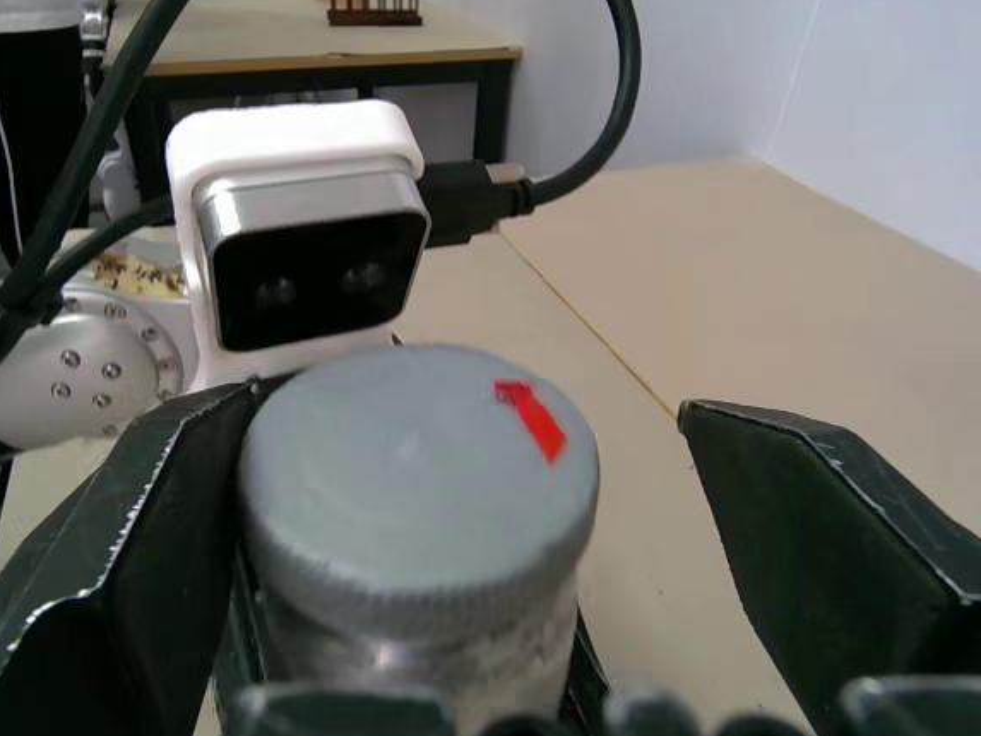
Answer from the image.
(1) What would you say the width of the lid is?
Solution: It measures about 0.043 m.
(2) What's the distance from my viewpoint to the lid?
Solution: Approximately 0.080 m.
